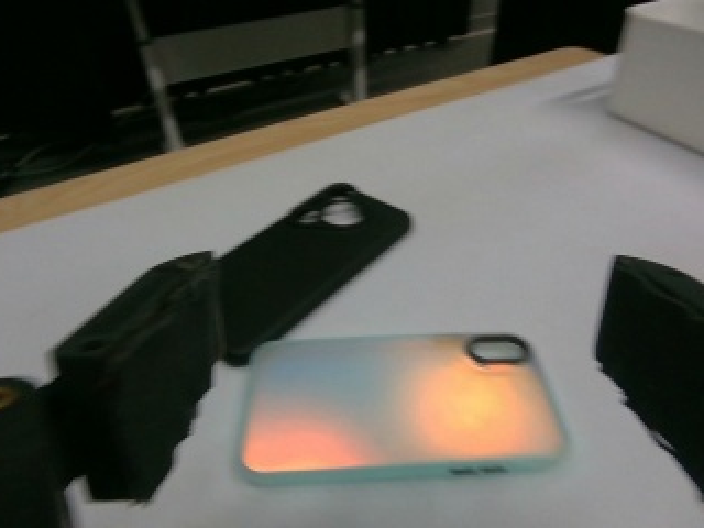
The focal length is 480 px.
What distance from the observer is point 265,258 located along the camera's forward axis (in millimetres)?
306

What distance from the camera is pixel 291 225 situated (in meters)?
0.330

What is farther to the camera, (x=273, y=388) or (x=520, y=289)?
(x=520, y=289)

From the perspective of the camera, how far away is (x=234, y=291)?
0.285 metres

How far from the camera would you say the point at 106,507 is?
20.2 cm

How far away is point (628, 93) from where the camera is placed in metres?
0.443

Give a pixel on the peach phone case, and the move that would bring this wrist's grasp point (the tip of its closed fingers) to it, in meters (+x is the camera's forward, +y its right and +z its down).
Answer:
(399,408), offset (0.118, 0.010, 0.062)

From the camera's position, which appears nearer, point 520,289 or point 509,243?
point 520,289

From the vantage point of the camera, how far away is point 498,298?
0.942ft

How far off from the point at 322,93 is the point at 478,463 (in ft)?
6.858

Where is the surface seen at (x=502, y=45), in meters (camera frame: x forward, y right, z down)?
(1.502, 0.480, -0.697)

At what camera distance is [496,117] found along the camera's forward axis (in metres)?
0.479

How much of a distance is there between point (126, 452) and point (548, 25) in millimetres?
1545

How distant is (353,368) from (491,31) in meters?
2.917

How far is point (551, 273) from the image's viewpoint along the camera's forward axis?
30.1 centimetres

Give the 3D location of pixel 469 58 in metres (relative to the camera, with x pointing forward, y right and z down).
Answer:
(2.411, 0.600, -1.048)

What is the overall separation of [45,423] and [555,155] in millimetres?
432

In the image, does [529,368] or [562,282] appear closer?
[529,368]
